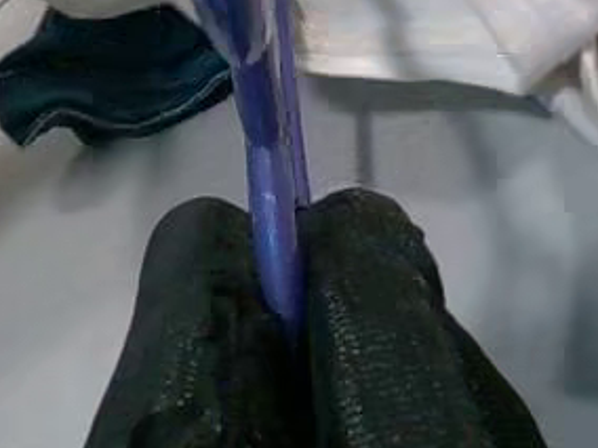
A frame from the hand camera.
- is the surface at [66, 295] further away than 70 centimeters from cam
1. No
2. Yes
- 1.
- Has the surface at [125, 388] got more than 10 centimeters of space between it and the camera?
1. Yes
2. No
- 2.
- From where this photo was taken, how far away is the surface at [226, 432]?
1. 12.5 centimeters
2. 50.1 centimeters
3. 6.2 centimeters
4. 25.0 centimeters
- 3.
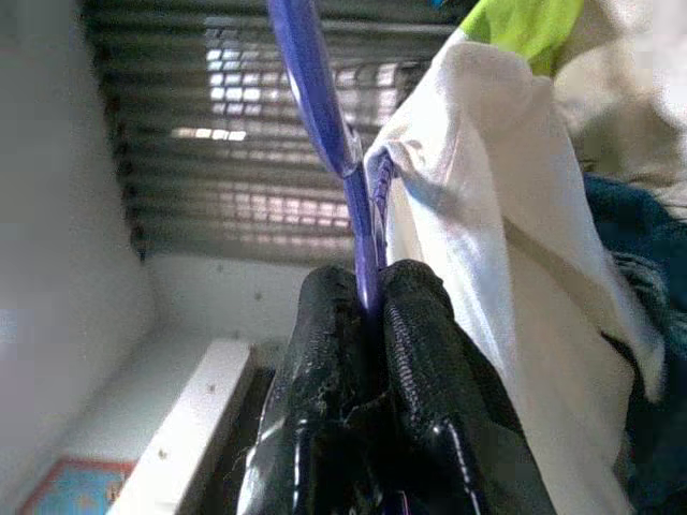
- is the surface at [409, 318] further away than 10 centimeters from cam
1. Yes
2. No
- 2.
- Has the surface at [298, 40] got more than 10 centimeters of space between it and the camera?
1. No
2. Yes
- 1.
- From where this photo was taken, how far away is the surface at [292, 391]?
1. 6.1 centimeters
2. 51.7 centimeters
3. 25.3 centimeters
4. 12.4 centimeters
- 1.
